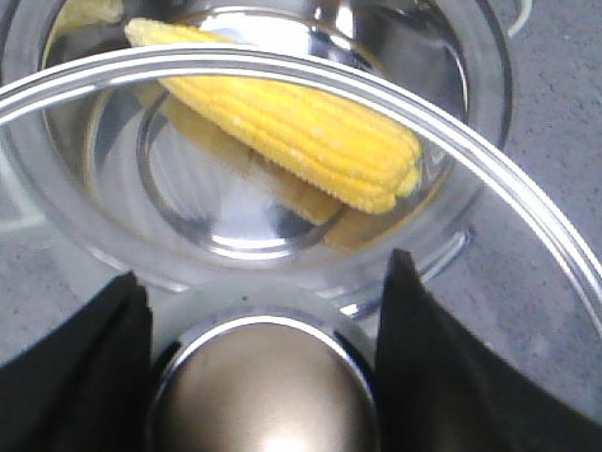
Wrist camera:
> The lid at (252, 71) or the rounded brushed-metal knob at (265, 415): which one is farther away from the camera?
The lid
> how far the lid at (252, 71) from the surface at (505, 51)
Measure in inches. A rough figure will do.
7 inches
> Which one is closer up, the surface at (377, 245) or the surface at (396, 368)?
The surface at (396, 368)
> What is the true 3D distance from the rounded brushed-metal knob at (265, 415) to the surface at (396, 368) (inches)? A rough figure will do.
1 inch
